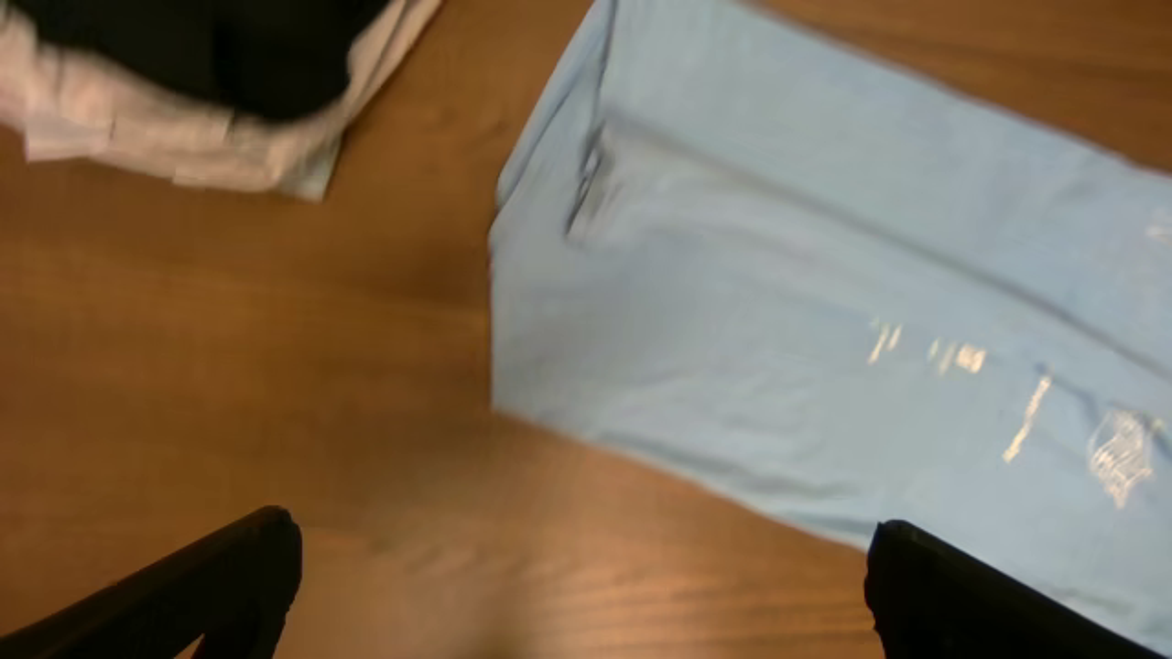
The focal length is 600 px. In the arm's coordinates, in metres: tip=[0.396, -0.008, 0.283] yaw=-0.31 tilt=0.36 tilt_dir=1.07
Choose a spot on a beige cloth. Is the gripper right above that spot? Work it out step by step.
Beige cloth: pixel (86, 110)
Where the gripper would land: (555, 337)
Offset right in the picture: about -0.229 m
Offset up in the picture: about 0.120 m
Picture right, in the arm's axes = (cos(yaw), sin(yaw)) = (cos(-0.31), sin(-0.31)) = (0.952, -0.305)
Picture up, in the arm's axes = (-sin(yaw), cos(yaw)) = (0.305, 0.952)
Move = offset right * picture right + offset up * picture up = -0.229 * (0.952, -0.305) + 0.120 * (0.305, 0.952) = (-0.181, 0.184) m
Target = tip + move = (0.396, -0.008) + (-0.181, 0.184) = (0.215, 0.176) m
Length of the move = sqrt((-0.181)^2 + 0.184^2) = 0.258 m
Lined up (within 0.02 m)? 0.258 >= 0.02, so no
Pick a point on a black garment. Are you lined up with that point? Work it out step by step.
Black garment: pixel (246, 54)
Where the gripper would land: (555, 337)
Offset right in the picture: about -0.125 m
Offset up in the picture: about 0.129 m
Picture right, in the arm's axes = (cos(yaw), sin(yaw)) = (cos(-0.31), sin(-0.31)) = (0.952, -0.305)
Picture up, in the arm's axes = (-sin(yaw), cos(yaw)) = (0.305, 0.952)
Move = offset right * picture right + offset up * picture up = -0.125 * (0.952, -0.305) + 0.129 * (0.305, 0.952) = (-0.080, 0.161) m
Target = tip + move = (0.396, -0.008) + (-0.080, 0.161) = (0.316, 0.153) m
Length of the move = sqrt((-0.080)^2 + 0.161^2) = 0.180 m
Lined up (within 0.02 m)? 0.180 >= 0.02, so no
